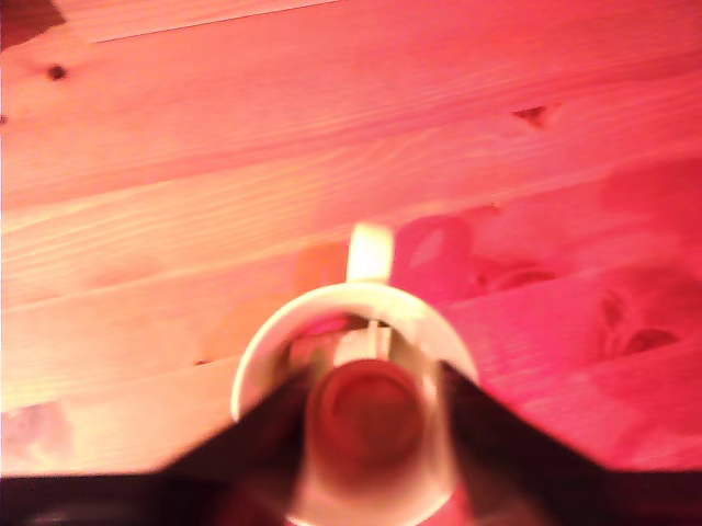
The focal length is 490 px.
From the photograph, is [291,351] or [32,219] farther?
[32,219]

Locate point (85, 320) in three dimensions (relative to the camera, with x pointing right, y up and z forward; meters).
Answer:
(-0.128, -0.025, 0.237)

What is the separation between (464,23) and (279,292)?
0.592ft

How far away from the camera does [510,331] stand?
0.25 m

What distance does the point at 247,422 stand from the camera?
95 millimetres

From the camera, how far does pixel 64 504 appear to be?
5.6cm

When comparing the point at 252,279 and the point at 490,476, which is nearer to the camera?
the point at 490,476

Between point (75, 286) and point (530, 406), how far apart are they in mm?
229

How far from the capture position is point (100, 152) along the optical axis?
0.823 feet

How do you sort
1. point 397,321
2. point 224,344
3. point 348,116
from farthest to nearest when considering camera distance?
point 348,116 → point 224,344 → point 397,321

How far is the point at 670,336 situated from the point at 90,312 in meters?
0.29

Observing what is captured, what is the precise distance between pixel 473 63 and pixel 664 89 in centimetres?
10.9

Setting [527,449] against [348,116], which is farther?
[348,116]

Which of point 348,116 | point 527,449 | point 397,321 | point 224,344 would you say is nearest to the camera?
point 527,449

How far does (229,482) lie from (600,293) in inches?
9.33

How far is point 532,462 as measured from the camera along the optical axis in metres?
0.08

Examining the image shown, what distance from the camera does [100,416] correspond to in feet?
0.76

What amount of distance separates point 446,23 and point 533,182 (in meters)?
0.10

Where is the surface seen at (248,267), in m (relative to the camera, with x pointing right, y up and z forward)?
(-0.053, 0.000, 0.247)

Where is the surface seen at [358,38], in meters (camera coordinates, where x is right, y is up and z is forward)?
(0.002, 0.125, 0.271)

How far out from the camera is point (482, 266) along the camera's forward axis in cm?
25.5

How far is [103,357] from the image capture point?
0.772 feet

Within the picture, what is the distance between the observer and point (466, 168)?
0.26 m
